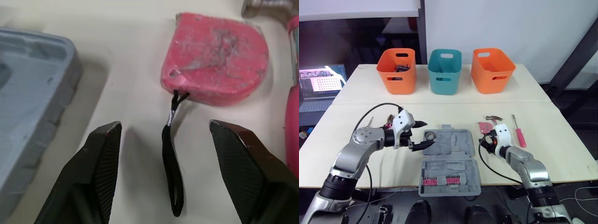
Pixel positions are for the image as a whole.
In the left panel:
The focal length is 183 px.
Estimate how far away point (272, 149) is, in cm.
9.8
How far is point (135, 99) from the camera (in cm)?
11.9
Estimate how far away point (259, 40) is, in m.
0.114
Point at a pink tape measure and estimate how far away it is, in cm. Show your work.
Pixel: (216, 56)
Edges: (169, 47), (265, 74)
Apparent size = √((265 - 169)² + (74 - 47)²) = 100 px
True size ≈ 6.0 cm
Depth = focal length × true size / apparent size = 183 × 6.0 / 100 = 11.0 cm
